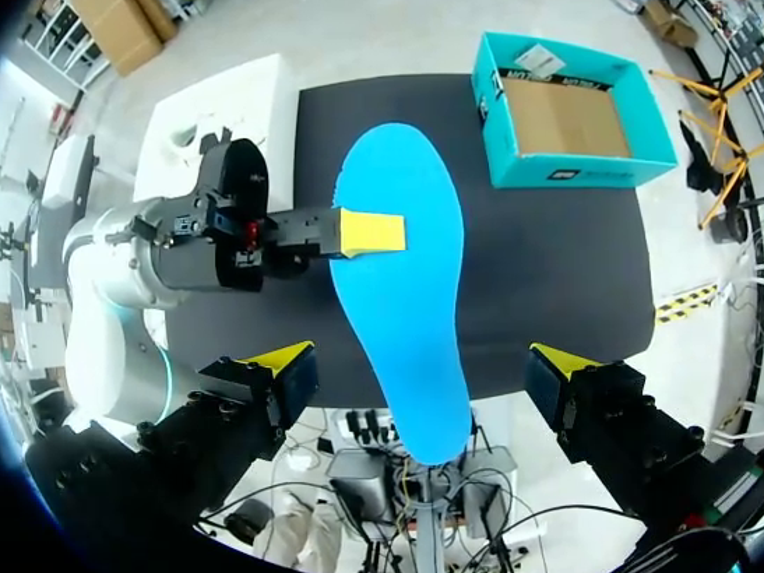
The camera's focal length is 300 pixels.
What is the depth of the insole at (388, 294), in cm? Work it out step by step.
True size ≈ 7.6 cm
Endpoints: (336, 297), (456, 292)
Size in the image = √((456 - 336)² + (297 - 292)²) = 120 px
Depth = focal length · true size / size in the image = 300 · 7.6 / 120 = 19.0 cm
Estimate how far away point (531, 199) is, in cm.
57.4
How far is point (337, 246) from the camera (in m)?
0.161
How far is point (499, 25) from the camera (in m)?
1.566
